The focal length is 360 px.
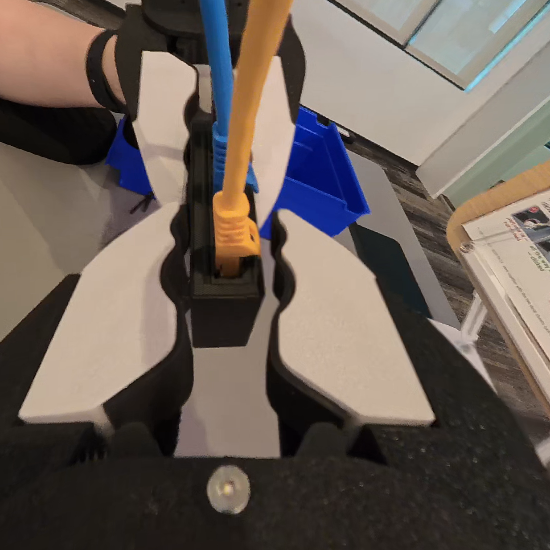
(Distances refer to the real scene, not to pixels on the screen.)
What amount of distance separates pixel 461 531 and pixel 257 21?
0.077 meters

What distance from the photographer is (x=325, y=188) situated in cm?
51.6

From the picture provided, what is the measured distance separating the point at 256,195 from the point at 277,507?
12.6 centimetres

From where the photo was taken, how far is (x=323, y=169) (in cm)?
53.5

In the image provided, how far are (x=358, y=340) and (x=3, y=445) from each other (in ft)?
0.217

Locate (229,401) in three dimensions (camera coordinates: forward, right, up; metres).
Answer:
(0.311, -0.040, -0.104)

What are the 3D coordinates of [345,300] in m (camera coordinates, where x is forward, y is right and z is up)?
(0.089, 0.016, -0.005)

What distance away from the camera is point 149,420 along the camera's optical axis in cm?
7.1

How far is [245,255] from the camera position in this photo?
11.4cm

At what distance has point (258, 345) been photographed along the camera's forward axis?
1.183 feet

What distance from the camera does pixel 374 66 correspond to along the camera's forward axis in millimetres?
2781

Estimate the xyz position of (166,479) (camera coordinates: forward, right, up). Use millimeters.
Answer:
(51, -15, -28)

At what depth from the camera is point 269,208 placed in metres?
0.162

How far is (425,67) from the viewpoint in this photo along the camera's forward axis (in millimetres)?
2850

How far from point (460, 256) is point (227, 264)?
1.248 ft

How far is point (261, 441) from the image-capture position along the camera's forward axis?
309 mm
